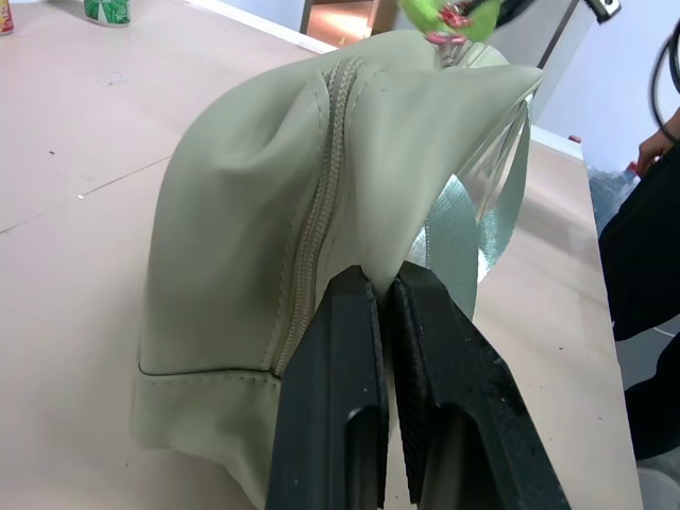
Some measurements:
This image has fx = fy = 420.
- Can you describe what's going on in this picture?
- A black two-fingered gripper is pinching a soft, pale green zippered bag on a light tabletop, with part of a person visible at the right edge.
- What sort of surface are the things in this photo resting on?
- They are on a pale, pinkish-beige tabletop with a few scuffs and dark specks.
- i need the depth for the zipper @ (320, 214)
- About 10.7 centimeters
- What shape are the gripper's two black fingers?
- Long and tapered, narrowing toward the tips
